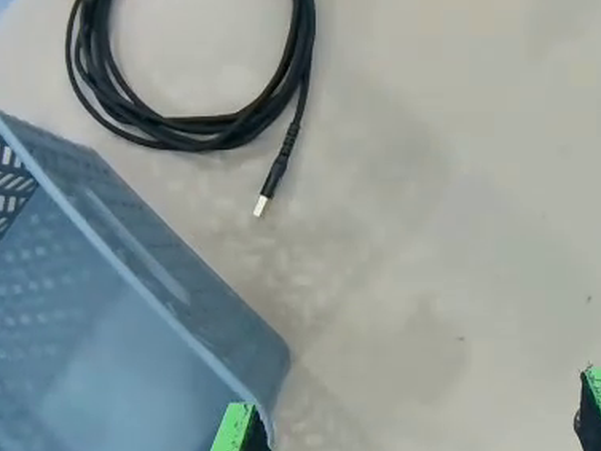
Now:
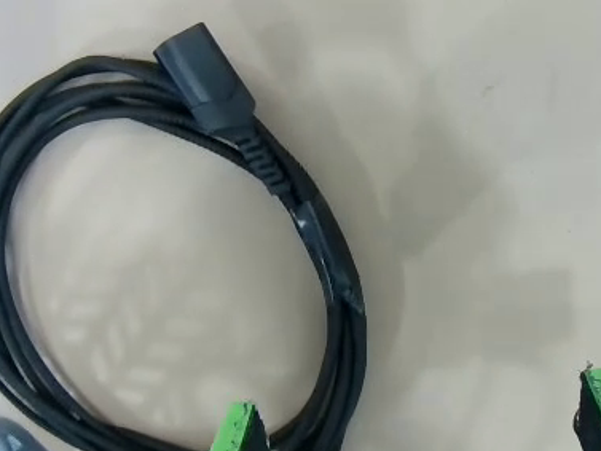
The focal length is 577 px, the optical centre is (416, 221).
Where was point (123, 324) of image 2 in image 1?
[176, 43]
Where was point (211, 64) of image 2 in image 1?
out of view
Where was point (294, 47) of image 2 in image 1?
out of view
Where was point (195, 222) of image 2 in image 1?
out of view
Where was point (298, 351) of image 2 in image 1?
[279, 37]
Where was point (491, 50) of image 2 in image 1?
out of view
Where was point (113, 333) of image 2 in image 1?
[170, 51]
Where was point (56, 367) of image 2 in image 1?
[128, 86]
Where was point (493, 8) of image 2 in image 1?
out of view
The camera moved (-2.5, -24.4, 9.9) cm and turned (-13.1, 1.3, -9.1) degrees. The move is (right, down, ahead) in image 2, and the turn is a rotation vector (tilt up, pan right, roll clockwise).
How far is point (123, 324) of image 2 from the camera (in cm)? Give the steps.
In image 1: (176, 43)
Lens distortion: too large to triangulate
Depth ≈ 19.2 cm
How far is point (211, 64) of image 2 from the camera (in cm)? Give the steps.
In image 1: out of view, so can't triangulate
Depth ≈ 15.2 cm
